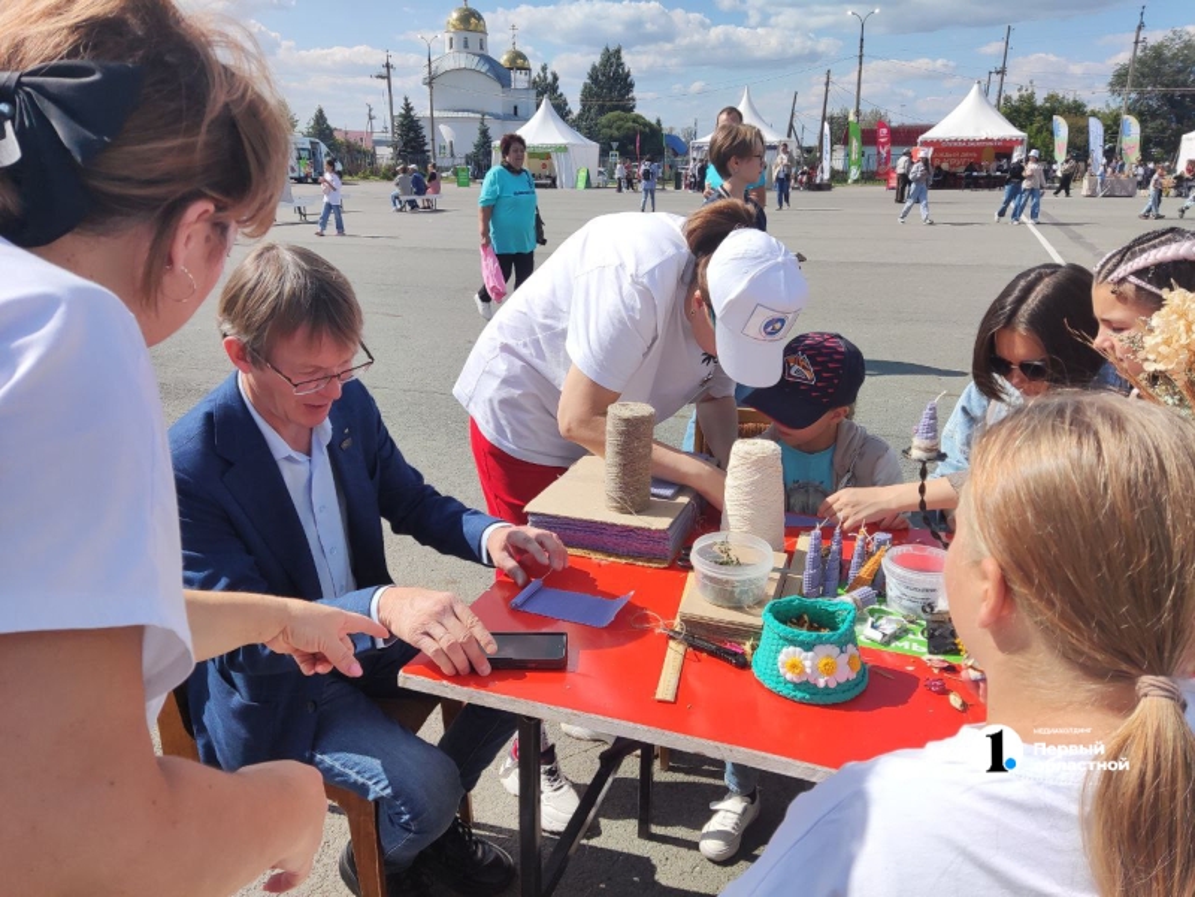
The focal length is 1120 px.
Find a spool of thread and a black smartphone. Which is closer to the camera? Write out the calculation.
Spool of thread: pixel (756, 492), depth ≈ 174.7 cm
Black smartphone: pixel (531, 651), depth ≈ 152.1 cm
Comparison: 152.1 < 174.7
Closer: black smartphone
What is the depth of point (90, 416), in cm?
82.5
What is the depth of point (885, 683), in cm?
147.9
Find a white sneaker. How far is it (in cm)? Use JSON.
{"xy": [548, 794], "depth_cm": 207.3}
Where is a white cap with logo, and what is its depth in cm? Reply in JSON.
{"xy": [755, 304], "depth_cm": 178.3}
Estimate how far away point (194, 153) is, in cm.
96.8
